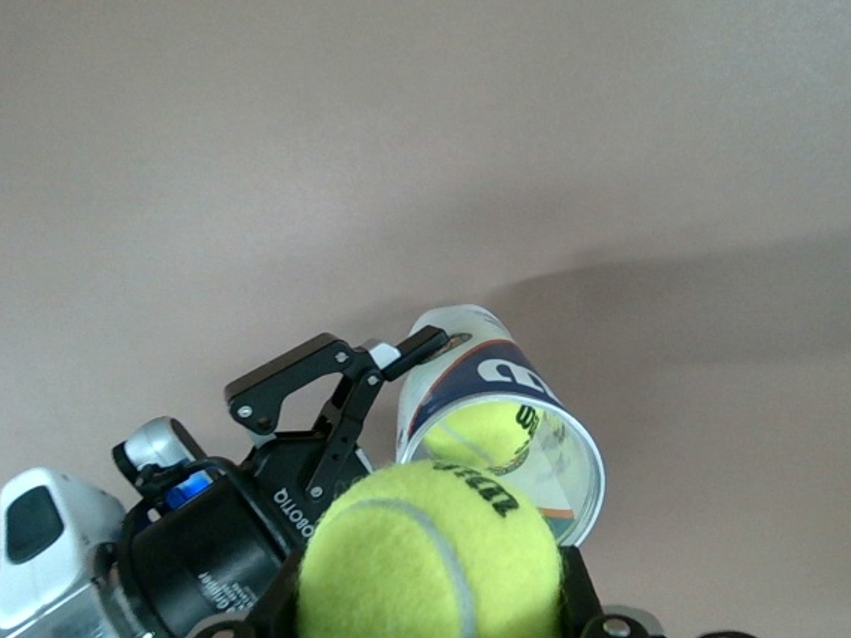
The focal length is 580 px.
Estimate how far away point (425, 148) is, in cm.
39.6
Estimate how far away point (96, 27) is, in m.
0.432
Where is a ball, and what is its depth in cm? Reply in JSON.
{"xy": [431, 580], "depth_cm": 11.8}
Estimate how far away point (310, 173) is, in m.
0.428
